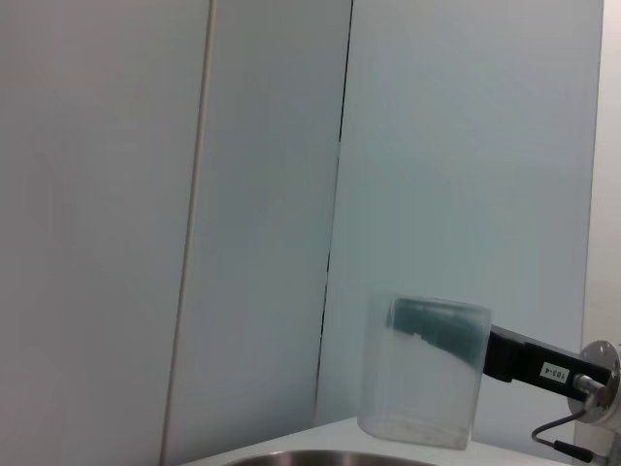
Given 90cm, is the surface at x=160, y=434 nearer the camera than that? Yes.
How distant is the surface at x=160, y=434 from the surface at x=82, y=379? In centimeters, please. 13.3cm.
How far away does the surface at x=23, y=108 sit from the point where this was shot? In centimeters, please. 47.1cm.
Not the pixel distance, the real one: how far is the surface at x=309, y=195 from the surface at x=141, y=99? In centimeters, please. 37.8cm.
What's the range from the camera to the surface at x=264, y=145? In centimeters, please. 78.6cm.
